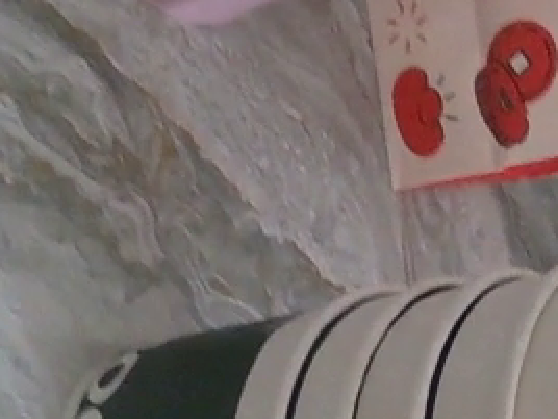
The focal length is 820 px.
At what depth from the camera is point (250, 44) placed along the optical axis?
13.25 inches

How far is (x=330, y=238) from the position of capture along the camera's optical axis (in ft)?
1.168

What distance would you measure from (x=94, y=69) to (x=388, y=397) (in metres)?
0.176

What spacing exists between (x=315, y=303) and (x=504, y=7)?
0.482 feet

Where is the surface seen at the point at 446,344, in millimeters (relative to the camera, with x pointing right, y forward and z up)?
(31, 150, -25)

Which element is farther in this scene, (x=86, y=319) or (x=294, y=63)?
(x=294, y=63)

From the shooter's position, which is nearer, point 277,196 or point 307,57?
point 277,196

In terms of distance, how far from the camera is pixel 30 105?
26.2 cm

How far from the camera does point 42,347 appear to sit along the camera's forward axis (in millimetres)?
253

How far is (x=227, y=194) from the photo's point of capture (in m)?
0.317

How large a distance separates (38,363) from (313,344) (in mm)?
113

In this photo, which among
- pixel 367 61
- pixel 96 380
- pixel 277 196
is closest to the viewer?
pixel 96 380

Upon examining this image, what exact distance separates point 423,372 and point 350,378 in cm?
1.7

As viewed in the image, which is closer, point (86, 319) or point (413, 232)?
point (86, 319)

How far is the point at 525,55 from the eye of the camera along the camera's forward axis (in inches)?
13.38

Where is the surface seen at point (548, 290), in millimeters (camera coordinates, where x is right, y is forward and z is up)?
(49, 146, -15)

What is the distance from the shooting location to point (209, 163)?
0.312 metres

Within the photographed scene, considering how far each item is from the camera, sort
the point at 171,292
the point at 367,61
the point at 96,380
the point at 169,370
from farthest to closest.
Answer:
the point at 367,61, the point at 171,292, the point at 96,380, the point at 169,370

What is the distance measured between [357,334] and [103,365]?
11.8 cm

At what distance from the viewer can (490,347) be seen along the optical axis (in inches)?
5.52

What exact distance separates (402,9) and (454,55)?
3.7 cm

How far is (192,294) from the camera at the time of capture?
0.975ft

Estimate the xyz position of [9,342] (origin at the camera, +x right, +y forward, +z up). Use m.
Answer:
(-0.080, 0.245, -0.040)
